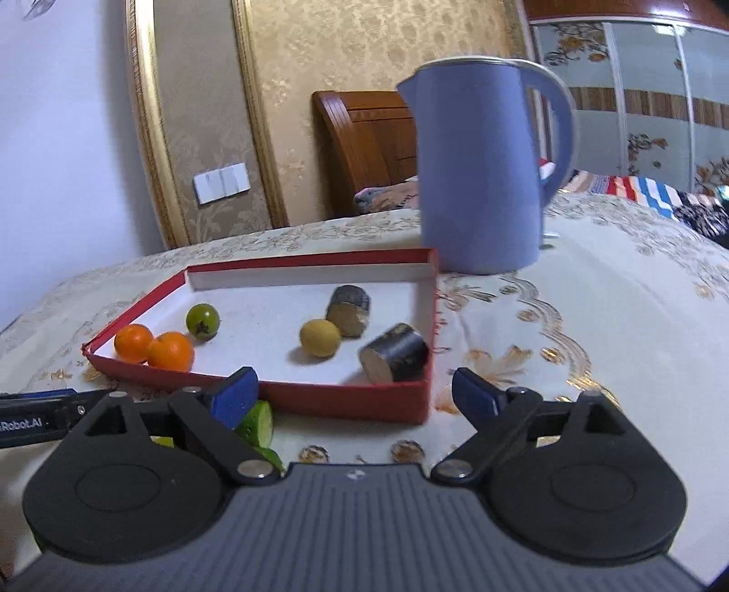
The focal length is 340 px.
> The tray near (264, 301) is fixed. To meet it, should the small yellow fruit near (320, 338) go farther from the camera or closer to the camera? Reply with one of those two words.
Farther.
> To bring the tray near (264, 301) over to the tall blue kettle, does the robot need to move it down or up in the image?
Up.
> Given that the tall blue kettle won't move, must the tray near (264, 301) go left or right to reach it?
Right.
